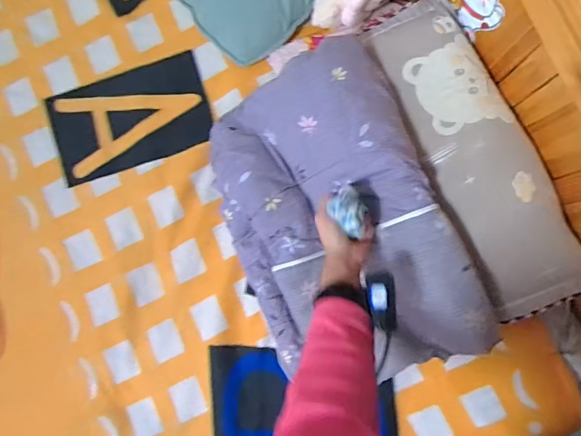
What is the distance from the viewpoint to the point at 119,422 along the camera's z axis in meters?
0.80

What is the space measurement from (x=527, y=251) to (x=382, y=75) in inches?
13.17

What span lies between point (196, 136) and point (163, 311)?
353 mm

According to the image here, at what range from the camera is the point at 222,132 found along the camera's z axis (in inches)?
28.74

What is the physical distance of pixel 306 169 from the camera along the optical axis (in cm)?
68.1

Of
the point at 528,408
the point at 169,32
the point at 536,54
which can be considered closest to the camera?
the point at 536,54

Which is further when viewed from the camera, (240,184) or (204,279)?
(204,279)

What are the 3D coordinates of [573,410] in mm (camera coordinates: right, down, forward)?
(454, 308, 699)

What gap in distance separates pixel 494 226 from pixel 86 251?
73.7 cm

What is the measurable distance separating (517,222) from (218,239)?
494 mm

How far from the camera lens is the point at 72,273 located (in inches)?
33.71

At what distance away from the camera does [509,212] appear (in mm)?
611

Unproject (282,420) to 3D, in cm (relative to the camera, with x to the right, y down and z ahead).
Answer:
(-0.8, 21.0, 45.1)

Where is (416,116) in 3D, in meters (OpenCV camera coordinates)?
(0.191, -0.154, 0.660)

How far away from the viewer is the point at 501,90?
65.2 cm

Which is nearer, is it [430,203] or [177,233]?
[430,203]

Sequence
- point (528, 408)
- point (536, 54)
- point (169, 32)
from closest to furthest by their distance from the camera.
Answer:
point (536, 54) < point (528, 408) < point (169, 32)

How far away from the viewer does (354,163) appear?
0.63 meters

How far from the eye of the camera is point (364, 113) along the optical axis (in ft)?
2.03

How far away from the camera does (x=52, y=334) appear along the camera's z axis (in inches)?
34.65

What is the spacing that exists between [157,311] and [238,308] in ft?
0.55

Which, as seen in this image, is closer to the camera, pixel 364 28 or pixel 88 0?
pixel 364 28

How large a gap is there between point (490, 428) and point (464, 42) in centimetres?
63.0
